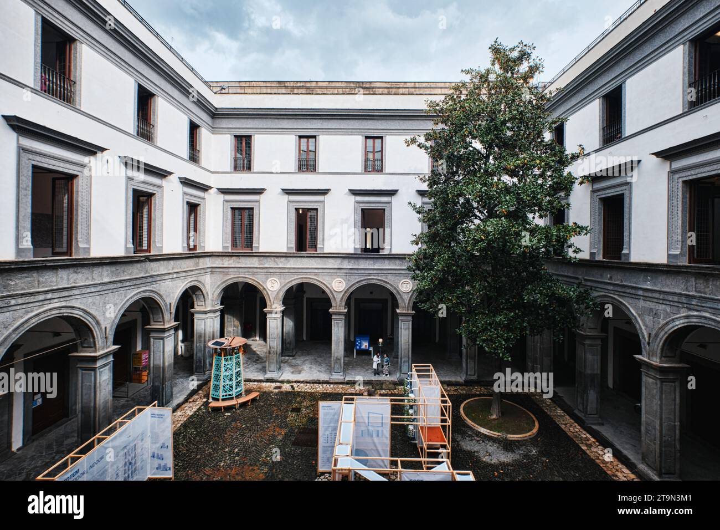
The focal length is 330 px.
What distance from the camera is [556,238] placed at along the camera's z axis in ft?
34.6

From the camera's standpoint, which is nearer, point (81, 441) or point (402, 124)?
point (81, 441)

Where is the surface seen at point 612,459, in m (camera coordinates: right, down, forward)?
(8.41, 6.48, 10.87)

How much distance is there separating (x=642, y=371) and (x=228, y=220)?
743 inches

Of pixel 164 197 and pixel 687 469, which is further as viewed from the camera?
pixel 164 197

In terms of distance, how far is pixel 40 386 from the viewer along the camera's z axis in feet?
39.3

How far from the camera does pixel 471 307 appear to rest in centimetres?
1259

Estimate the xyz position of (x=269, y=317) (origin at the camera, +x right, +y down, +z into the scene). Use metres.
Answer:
(-4.81, 2.81, 17.36)

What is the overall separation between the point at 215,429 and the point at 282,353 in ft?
27.4

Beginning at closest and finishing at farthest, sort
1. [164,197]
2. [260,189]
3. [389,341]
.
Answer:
[164,197], [260,189], [389,341]

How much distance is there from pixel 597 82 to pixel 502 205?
24.7 feet

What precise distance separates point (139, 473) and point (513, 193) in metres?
14.1

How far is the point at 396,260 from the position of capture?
17297 mm

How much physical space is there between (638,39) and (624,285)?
27.2ft

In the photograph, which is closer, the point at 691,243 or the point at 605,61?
the point at 691,243

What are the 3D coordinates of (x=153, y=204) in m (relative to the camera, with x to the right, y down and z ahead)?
(-8.86, -2.57, 13.98)

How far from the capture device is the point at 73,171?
1029cm

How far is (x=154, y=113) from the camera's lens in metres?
14.1

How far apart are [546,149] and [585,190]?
3.30 meters

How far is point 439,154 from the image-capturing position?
1298 centimetres

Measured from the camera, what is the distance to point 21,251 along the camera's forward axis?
882 centimetres

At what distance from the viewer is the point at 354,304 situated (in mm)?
23375

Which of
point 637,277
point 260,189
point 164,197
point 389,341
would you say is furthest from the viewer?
point 389,341
